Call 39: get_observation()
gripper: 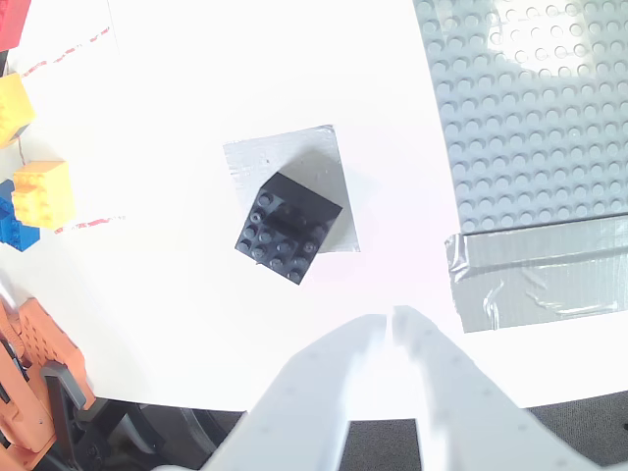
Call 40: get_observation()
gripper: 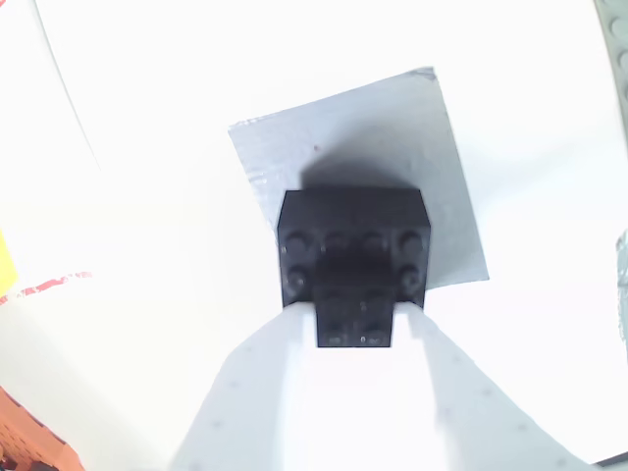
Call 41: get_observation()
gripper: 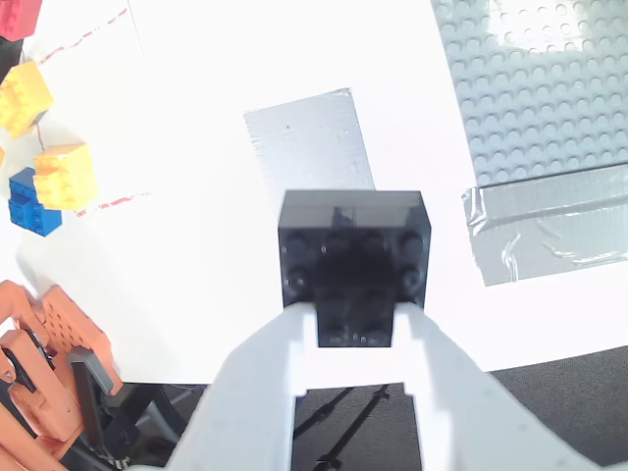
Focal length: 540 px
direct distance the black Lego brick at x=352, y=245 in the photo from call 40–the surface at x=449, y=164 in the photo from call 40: 3cm
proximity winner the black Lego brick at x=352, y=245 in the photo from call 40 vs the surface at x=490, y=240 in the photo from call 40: The black Lego brick at x=352, y=245 in the photo from call 40
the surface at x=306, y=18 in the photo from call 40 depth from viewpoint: 11cm
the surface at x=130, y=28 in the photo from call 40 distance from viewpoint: 12cm
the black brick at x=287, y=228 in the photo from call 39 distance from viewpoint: 21cm
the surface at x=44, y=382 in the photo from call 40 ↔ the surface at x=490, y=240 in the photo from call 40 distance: 19cm
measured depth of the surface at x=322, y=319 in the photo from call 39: 25cm
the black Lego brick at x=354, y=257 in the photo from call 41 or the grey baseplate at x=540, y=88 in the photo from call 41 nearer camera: The black Lego brick
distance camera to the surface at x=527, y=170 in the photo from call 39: 20cm
